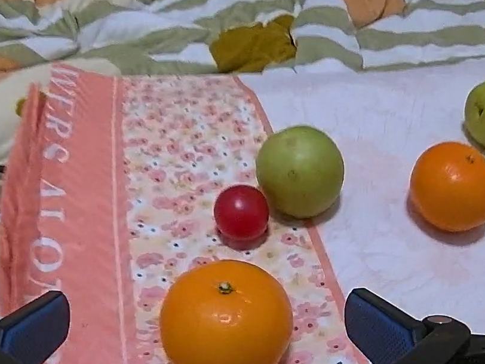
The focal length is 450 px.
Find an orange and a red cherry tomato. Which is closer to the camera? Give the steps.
Orange: at (226, 324), depth ≈ 17.4 cm
Red cherry tomato: at (241, 215), depth ≈ 24.5 cm
Depths: 17.4 < 24.5
Closer: orange
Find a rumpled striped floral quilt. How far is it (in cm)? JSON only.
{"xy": [27, 28], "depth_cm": 83.3}
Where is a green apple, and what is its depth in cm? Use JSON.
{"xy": [299, 172], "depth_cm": 24.3}
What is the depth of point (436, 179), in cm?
23.3
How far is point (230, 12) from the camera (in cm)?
87.1
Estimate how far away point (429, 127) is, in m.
0.321
